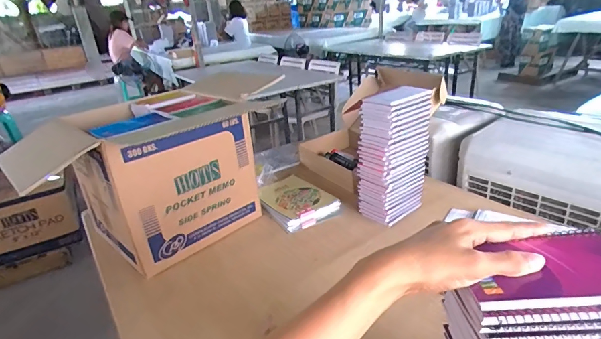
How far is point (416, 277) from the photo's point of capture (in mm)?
285

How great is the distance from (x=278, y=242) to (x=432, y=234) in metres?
0.609

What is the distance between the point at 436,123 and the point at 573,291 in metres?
0.875

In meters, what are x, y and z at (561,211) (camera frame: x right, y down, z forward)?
(0.606, 0.097, 0.859)

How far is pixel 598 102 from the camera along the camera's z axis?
7.398 feet

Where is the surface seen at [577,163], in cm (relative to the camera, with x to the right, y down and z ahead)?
(61.8, -1.3, 82.8)

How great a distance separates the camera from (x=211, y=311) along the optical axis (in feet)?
2.650

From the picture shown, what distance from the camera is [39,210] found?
2448 mm

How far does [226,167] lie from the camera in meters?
0.849

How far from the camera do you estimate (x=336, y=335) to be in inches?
10.59

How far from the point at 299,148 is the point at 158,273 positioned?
25.13 inches

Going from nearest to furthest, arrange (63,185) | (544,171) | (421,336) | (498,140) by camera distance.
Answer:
(421,336) < (544,171) < (498,140) < (63,185)

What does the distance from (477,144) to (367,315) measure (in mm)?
841

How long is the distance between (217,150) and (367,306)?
23.75 inches

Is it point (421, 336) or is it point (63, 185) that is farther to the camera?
point (63, 185)

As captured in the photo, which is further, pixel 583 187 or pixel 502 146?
pixel 502 146

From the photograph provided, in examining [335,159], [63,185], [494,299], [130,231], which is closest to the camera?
[494,299]

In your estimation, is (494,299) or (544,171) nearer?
(494,299)

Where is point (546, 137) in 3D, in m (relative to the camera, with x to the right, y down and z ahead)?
(0.621, -0.080, 0.937)

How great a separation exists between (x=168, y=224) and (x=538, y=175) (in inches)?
33.35

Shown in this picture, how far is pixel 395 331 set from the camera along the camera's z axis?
586 mm

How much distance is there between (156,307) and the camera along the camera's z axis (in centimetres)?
76.7

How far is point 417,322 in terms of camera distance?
1.964ft
